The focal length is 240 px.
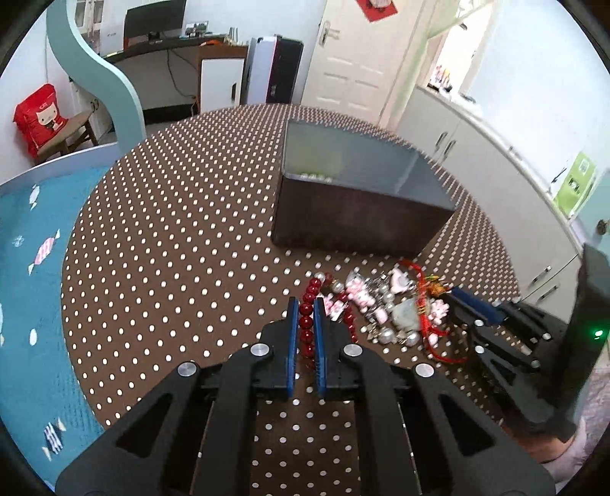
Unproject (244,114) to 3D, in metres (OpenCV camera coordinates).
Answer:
(-0.102, -0.221, 0.340)

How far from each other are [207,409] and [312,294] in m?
0.092

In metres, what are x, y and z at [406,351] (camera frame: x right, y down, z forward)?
(0.078, 0.081, 0.155)

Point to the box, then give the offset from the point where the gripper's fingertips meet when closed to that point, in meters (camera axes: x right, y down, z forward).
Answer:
[355, 190], offset (0.033, -0.071, 0.019)

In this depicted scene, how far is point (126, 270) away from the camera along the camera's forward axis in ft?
0.474

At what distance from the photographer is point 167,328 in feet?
0.426

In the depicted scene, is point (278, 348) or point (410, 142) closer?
point (278, 348)

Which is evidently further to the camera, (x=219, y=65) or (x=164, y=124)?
(x=164, y=124)

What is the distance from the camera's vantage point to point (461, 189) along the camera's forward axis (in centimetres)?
35.0

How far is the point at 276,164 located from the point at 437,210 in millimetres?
182

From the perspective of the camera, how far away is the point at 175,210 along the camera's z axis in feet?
0.625

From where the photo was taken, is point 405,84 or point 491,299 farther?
point 405,84

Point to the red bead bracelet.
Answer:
[307, 324]

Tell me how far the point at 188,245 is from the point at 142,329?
0.253ft

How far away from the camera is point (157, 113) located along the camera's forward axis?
158.2cm

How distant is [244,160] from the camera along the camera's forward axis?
0.254 metres

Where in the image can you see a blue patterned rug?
[26, 267]

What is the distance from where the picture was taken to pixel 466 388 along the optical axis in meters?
0.138

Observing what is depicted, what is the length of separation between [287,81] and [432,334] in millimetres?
1740

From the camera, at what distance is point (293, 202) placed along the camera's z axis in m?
0.156
